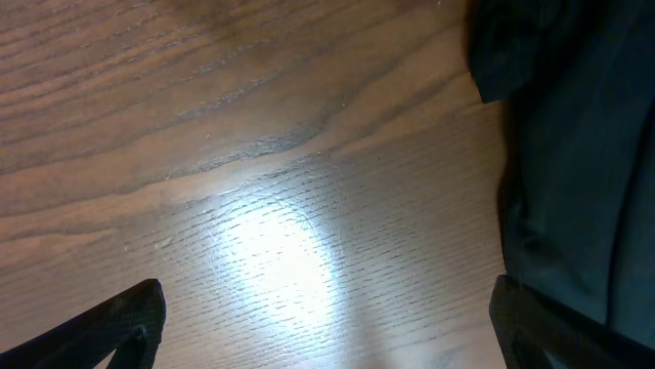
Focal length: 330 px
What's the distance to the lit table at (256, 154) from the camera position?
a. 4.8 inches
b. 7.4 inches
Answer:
b
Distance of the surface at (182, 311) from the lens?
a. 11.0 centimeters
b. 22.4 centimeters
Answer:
b
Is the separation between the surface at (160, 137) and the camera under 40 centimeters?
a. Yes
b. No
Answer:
a
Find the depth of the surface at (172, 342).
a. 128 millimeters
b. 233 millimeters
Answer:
b
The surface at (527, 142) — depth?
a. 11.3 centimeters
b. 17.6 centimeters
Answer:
b
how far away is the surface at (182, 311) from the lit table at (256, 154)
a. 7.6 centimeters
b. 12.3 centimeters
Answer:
b
